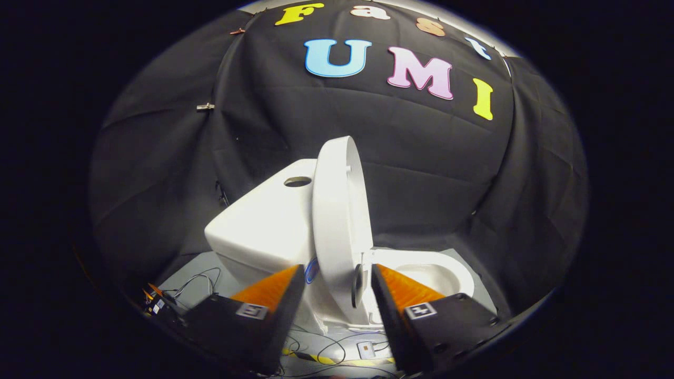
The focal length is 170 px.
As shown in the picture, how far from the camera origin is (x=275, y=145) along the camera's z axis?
31.56 inches

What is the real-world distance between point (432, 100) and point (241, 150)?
1.061m

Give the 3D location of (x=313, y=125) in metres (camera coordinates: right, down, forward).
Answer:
(-0.135, -0.367, 0.743)

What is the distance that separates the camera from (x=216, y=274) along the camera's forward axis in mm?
559

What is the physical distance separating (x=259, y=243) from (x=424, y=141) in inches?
33.43

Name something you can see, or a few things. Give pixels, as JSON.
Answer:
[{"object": "tank", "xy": [258, 226]}, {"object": "small box", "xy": [158, 305]}]

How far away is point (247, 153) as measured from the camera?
826 millimetres

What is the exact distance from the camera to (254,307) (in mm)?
64

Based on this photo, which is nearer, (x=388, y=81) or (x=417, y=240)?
(x=388, y=81)

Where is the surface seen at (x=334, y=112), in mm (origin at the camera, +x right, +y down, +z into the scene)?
(-36, -429, 706)

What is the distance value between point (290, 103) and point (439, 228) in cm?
130.6

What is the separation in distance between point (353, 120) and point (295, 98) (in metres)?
0.309

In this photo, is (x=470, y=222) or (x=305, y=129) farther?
(x=470, y=222)

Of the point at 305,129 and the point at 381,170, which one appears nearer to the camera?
the point at 305,129

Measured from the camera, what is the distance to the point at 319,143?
2.587 feet

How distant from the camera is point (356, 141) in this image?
2.551 ft

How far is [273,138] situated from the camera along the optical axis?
784mm

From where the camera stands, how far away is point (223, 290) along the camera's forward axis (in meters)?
0.484
